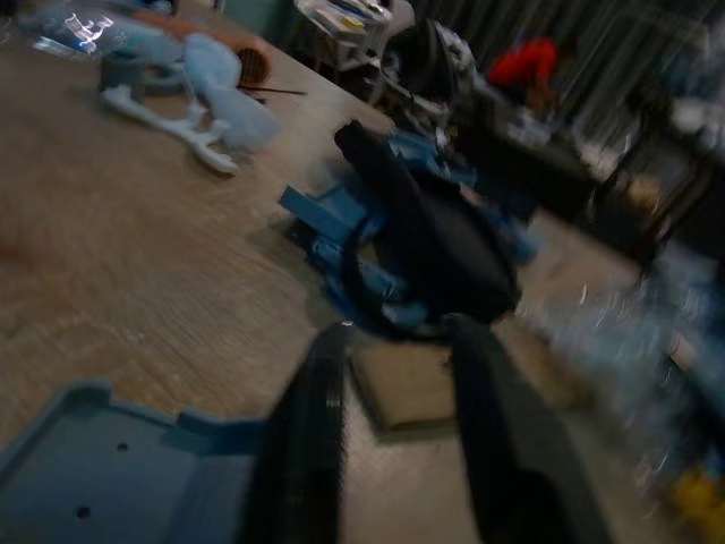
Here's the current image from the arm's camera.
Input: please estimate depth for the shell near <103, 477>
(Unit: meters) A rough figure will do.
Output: About 0.13 meters.
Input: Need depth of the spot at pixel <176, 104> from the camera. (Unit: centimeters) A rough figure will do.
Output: About 35 centimeters.
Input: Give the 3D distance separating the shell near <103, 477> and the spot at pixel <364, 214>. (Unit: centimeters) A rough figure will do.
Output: About 21 centimeters.
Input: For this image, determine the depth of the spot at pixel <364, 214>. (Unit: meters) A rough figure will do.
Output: About 0.30 meters.
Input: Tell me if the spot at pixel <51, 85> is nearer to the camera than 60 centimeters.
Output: Yes.
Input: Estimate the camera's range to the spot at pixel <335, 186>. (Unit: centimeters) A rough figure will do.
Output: About 32 centimeters.
